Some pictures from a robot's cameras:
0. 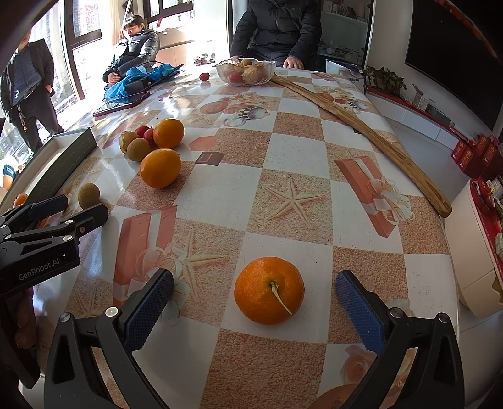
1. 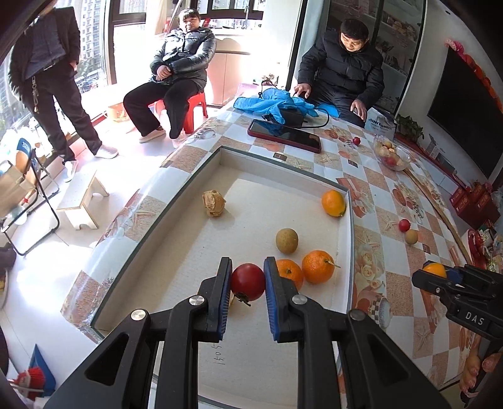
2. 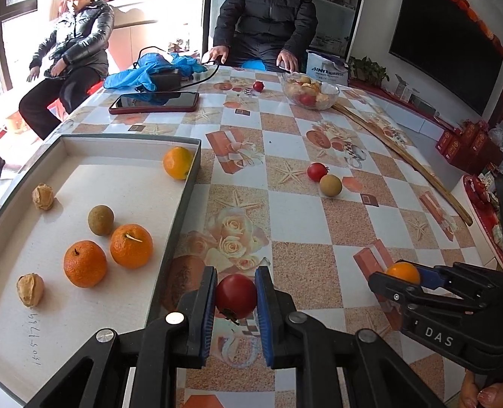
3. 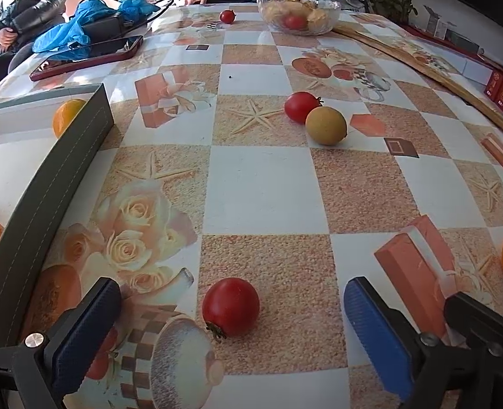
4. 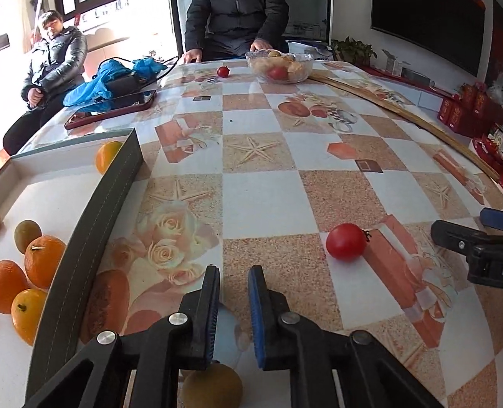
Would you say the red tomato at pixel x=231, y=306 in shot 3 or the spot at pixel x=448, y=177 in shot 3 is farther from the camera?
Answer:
the spot at pixel x=448, y=177 in shot 3
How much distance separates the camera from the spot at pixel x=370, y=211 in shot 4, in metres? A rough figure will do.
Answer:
roughly 0.17 meters
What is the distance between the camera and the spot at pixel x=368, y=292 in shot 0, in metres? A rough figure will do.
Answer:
roughly 0.08 meters
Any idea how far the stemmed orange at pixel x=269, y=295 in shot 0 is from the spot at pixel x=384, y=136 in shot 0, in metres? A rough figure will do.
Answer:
roughly 0.26 meters
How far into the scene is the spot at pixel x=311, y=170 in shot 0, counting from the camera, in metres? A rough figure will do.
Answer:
roughly 0.17 meters
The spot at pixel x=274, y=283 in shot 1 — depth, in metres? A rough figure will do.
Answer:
roughly 0.09 meters
